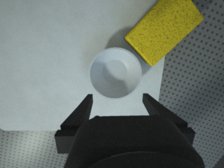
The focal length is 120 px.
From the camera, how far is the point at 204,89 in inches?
10.43

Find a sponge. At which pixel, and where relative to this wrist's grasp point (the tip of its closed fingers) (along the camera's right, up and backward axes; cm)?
(163, 29), offset (7.3, 10.2, -5.1)

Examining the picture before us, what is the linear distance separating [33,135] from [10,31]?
228 millimetres

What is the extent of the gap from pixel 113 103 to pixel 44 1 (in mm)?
226

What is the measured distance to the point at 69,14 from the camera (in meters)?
0.216

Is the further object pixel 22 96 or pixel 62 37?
pixel 22 96

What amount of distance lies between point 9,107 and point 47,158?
0.519ft

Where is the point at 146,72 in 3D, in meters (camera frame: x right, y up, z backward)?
(0.070, 0.023, -0.250)

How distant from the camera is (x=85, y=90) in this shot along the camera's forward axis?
0.260 meters

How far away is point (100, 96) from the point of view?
0.868 ft

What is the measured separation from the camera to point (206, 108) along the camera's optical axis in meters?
0.279

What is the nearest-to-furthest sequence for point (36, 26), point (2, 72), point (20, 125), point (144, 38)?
point (144, 38), point (36, 26), point (2, 72), point (20, 125)

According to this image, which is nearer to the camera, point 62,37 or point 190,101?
point 62,37

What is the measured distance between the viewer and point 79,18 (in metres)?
0.218

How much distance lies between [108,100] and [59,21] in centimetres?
17.8

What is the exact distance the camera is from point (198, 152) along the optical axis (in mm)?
318

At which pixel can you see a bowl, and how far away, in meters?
(115, 73), 0.246 meters

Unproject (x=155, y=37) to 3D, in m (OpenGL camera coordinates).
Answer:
(0.069, 0.073, -0.196)

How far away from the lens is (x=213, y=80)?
0.849 feet
